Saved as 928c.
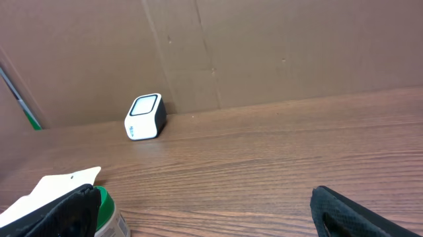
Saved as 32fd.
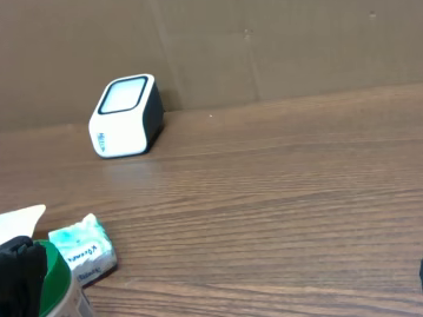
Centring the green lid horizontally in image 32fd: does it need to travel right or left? right
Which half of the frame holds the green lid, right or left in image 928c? left
